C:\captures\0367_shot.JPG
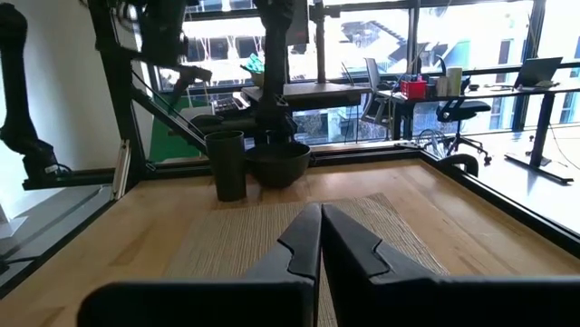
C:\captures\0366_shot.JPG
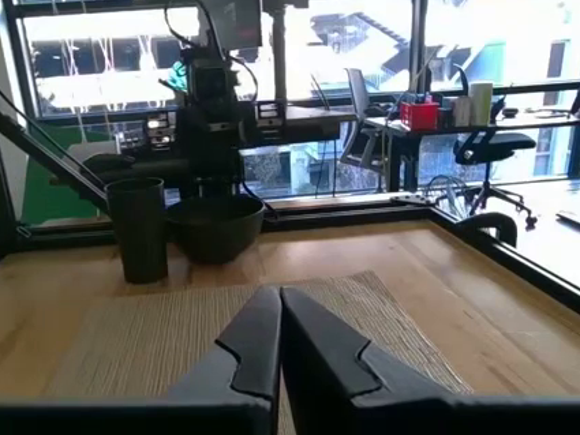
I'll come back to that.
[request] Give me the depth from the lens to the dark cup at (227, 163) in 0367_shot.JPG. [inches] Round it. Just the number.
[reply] 23
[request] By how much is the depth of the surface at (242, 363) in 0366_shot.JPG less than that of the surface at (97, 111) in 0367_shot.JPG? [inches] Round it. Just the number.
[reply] 114
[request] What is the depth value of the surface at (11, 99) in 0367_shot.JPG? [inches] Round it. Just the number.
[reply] 24
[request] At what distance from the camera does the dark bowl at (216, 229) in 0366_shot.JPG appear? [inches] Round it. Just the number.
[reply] 24
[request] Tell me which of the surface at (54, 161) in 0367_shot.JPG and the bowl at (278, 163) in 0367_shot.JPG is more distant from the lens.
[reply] surface at (54, 161) in 0367_shot.JPG
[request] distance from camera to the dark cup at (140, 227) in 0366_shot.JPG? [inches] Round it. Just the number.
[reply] 22
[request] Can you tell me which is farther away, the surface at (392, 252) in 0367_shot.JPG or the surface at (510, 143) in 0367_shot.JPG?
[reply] surface at (510, 143) in 0367_shot.JPG
